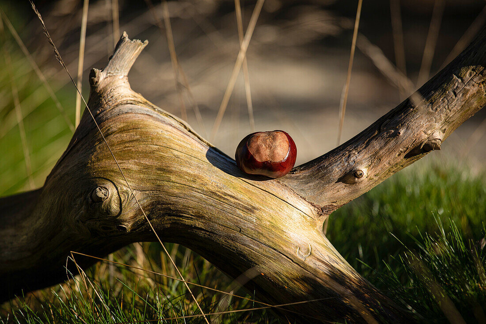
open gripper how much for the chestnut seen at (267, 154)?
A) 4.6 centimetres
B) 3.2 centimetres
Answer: B
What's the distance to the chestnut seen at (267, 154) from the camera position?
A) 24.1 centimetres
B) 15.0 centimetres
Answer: A
